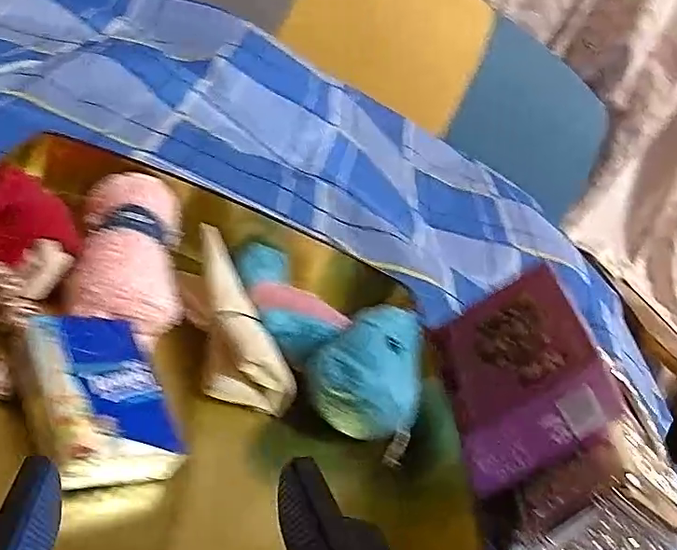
how far is the point at (540,174) from the point at (581,361) in real life
About 102.9 cm.

Which of the point at (540,174) and the point at (581,361) is at the greater distance from the camera?
The point at (540,174).

The point at (131,240) is less than 40 cm from camera, true?
Yes.

Report the depth value at the point at (374,326).
About 30.7 cm.

The point at (399,32) is it farther from camera than the point at (490,324)?
Yes.

camera to the point at (415,391) distance pls
About 30.7 cm.

I'd like to know the distance between the point at (399,32) and the point at (415,391).
About 92.4 cm.

